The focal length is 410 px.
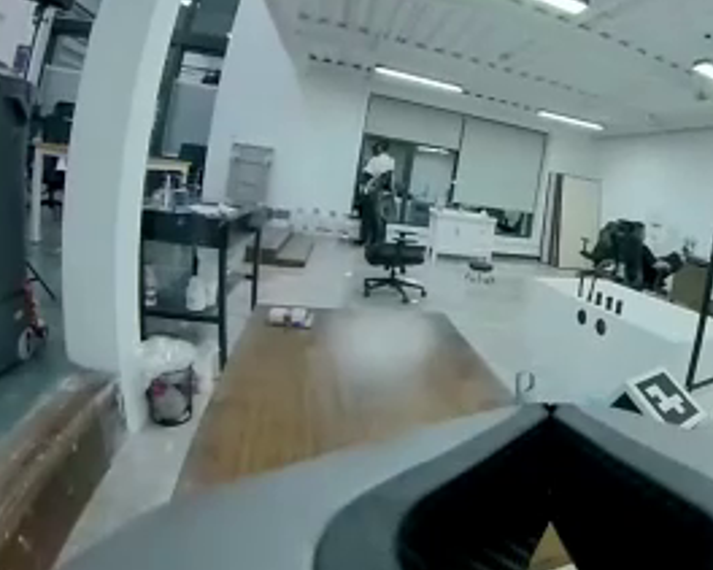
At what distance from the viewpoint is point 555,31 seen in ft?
9.437

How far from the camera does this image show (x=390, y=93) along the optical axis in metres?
4.915

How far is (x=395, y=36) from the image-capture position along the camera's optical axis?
445.6 centimetres

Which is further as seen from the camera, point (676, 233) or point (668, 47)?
point (676, 233)

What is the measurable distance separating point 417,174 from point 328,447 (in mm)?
4863

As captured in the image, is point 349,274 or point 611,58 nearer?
point 611,58

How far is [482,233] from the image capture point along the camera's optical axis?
5.130 m

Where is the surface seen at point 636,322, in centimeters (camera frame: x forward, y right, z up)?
(189.3, 149.1, -27.2)

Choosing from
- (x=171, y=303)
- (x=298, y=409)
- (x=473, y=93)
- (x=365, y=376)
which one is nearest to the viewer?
(x=298, y=409)

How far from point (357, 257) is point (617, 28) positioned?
4340 mm

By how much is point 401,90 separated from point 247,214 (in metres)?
3.312

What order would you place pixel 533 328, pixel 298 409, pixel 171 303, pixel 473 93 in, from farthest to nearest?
pixel 473 93, pixel 533 328, pixel 171 303, pixel 298 409

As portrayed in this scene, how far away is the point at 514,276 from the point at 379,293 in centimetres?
216.3

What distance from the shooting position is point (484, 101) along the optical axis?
15.597 ft

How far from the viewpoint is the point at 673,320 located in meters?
1.906

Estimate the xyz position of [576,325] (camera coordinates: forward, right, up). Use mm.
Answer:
(2417, 1396, -315)

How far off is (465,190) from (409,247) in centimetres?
159.4

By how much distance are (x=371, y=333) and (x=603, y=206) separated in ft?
16.402

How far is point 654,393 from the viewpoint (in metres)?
0.289

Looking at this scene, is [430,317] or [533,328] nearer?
[430,317]

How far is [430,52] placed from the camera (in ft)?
14.930

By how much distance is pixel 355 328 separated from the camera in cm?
121.7

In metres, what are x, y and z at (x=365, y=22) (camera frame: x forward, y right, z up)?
(4.251, -0.099, 2.949)
